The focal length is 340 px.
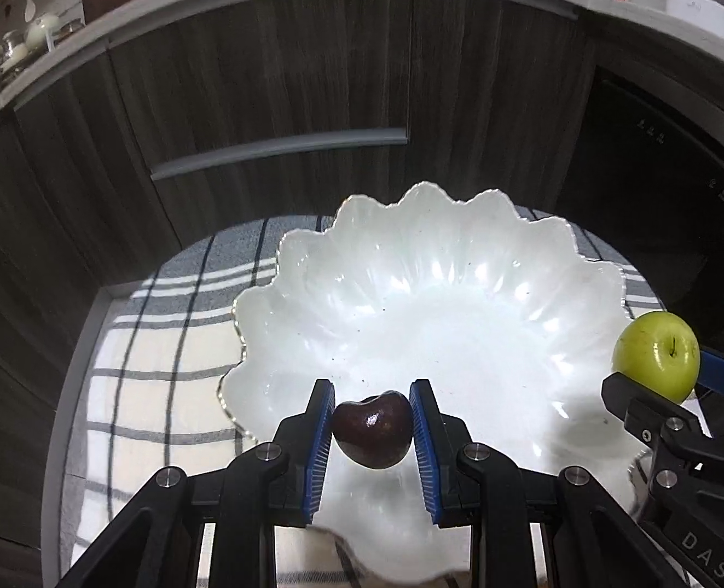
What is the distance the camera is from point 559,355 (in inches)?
9.07

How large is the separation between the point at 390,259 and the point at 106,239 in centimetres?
88.6

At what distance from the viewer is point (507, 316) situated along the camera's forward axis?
0.861ft

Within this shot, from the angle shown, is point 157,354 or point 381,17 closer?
point 157,354

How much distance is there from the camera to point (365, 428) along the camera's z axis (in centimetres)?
10.2

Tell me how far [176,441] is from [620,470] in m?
0.302

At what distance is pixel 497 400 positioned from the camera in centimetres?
21.8

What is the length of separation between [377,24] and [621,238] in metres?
0.631

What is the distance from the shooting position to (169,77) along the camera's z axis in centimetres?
48.1

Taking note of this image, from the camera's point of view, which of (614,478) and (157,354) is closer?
(614,478)

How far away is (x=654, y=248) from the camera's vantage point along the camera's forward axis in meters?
0.440

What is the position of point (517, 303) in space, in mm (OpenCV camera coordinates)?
(131, 7, 264)

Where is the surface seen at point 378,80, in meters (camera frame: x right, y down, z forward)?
(0.030, -0.414, 0.556)

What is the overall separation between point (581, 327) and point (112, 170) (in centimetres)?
91.3

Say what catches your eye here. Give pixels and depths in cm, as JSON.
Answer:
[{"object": "glossy white bowl", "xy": [430, 315], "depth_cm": 26.8}, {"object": "dark red fruit", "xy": [373, 436], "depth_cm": 10.1}, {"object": "soft checked cloth", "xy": [157, 348], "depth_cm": 26.2}, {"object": "white scalloped bowl", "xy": [430, 282], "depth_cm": 28.1}]

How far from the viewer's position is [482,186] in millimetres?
763

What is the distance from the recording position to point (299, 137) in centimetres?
63.9

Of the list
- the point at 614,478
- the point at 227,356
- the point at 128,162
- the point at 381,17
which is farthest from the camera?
the point at 128,162
